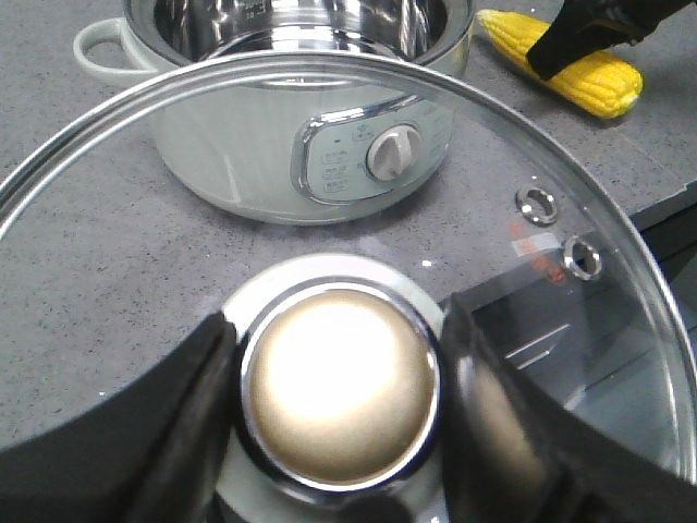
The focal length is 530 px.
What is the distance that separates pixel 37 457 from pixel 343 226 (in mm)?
351

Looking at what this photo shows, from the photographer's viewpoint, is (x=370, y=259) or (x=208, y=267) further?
(x=208, y=267)

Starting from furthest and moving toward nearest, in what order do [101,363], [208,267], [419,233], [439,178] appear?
1. [439,178]
2. [419,233]
3. [208,267]
4. [101,363]

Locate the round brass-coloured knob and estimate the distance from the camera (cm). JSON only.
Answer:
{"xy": [339, 384], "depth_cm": 10.4}

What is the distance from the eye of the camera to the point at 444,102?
19.3 centimetres

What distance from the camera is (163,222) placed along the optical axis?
16.08 inches

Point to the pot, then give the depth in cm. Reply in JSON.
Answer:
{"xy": [294, 121], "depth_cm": 31.0}

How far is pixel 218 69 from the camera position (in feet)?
0.582

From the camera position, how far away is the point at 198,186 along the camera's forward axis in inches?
14.81

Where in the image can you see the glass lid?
(522, 207)

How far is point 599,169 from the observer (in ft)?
1.511

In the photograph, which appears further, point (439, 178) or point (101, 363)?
point (439, 178)

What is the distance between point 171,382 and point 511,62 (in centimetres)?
55.7

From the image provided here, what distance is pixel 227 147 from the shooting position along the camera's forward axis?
0.336 metres

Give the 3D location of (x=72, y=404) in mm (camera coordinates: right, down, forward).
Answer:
(-163, 98, 317)

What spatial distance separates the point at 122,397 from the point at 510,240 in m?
0.363

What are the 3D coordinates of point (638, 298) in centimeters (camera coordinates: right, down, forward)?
(9.7, 2.0, 18.0)

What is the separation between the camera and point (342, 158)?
32.6 cm

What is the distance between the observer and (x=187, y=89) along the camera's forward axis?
17.8 cm

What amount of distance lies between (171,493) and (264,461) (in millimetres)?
25
